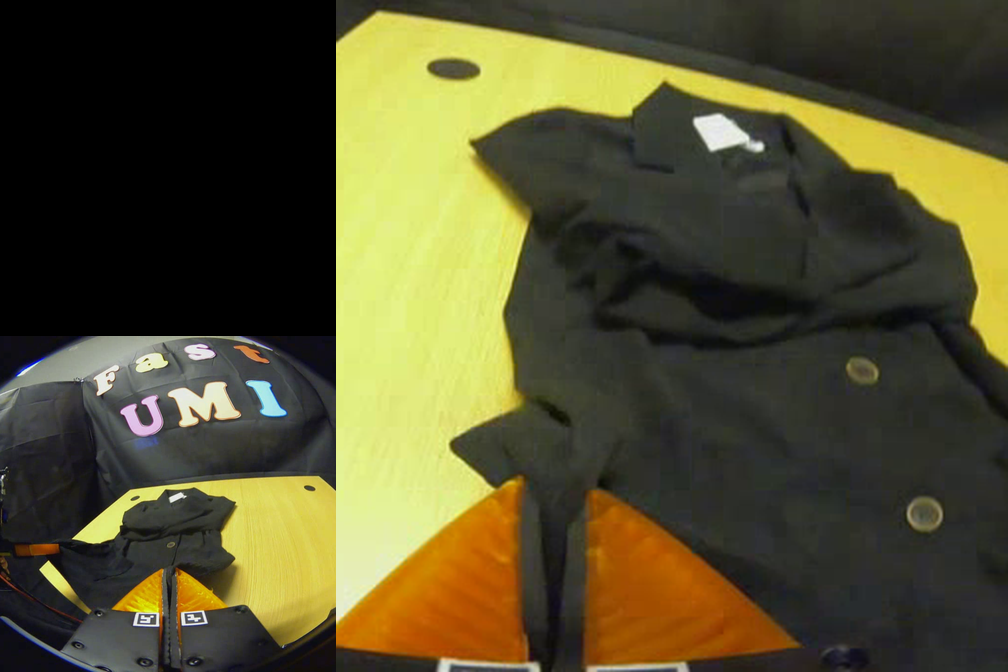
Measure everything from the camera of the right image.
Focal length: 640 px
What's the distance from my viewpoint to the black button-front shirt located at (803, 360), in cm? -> 36.2
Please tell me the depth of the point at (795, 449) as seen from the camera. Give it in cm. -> 31.4
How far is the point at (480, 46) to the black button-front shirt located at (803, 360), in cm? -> 50.1
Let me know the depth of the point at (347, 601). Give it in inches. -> 8.2
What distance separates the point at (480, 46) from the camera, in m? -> 0.573
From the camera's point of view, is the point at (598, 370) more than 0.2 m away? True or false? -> true
